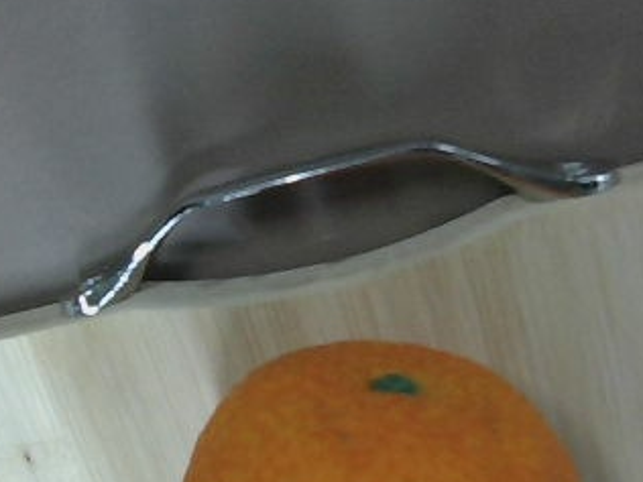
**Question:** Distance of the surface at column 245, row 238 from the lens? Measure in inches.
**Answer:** 8 inches

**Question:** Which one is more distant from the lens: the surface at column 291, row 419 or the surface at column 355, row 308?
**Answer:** the surface at column 355, row 308

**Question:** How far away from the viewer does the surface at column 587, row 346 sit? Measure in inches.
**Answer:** 8 inches

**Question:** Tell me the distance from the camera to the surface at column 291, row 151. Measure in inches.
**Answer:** 8 inches

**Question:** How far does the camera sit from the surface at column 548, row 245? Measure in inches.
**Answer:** 7 inches

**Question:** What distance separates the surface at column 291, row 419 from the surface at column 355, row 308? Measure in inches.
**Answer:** 2 inches

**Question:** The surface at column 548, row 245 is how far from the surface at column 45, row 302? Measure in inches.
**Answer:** 4 inches

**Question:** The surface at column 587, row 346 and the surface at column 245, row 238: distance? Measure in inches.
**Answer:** 3 inches

